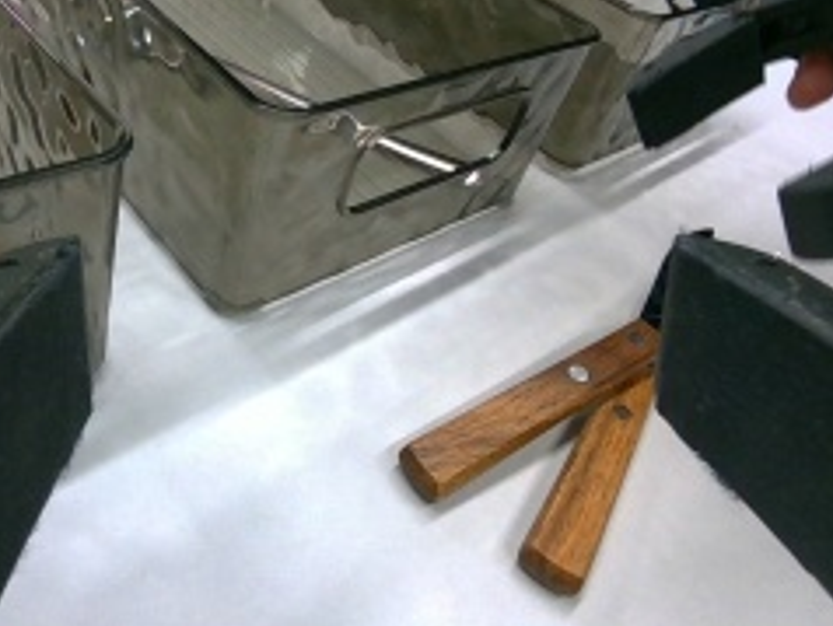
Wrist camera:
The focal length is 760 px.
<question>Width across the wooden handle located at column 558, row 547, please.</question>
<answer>1.4 cm</answer>
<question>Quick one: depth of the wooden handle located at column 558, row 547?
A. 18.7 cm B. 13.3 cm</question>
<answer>A</answer>
